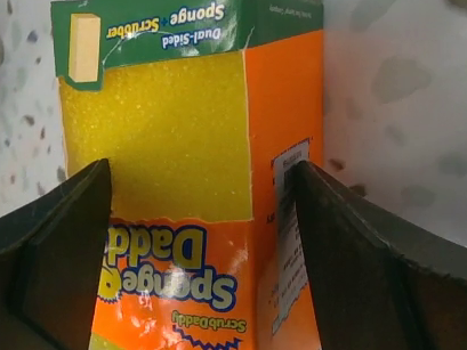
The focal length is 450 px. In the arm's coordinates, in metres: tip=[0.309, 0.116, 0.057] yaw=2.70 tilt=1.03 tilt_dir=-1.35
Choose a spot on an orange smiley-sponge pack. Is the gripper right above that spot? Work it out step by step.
Orange smiley-sponge pack: pixel (191, 84)
Where the gripper would land: (204, 173)
Offset right in the image ≈ 0.015 m (as if seen from straight overhead; perspective puts the point's pixel left of the landing spot)
Offset up in the image ≈ 0.031 m
Image right, in the arm's axes = (cos(yaw), sin(yaw)) = (cos(2.70), sin(2.70)) = (-0.904, 0.427)
Image up, in the arm's axes = (-sin(yaw), cos(yaw)) = (-0.427, -0.904)
Move = offset right × image right + offset up × image up = 0.015 × (-0.904, 0.427) + 0.031 × (-0.427, -0.904) = (-0.027, -0.022) m
Target = tip + move = (0.309, 0.116) + (-0.027, -0.022) = (0.282, 0.094) m
Distance to move = √((-0.027)² + (-0.022)²) = 0.035 m
Lined up (within 0.02 m)? 0.035 ≥ 0.02, so no
